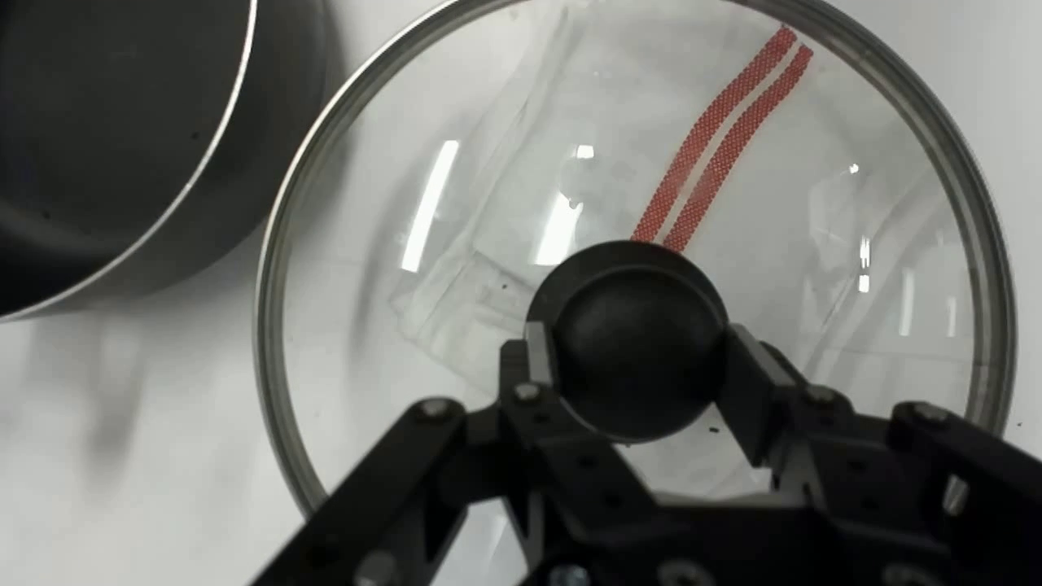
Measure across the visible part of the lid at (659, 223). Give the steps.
Physical size ~ 24.0 cm
Opposite edges: (260, 270), (983, 185)
Apparent size = sqrt((983 - 260)**2 + (270 - 185)**2) = 728 px
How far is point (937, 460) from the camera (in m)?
0.111
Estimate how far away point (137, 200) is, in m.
0.312
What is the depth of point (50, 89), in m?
0.315
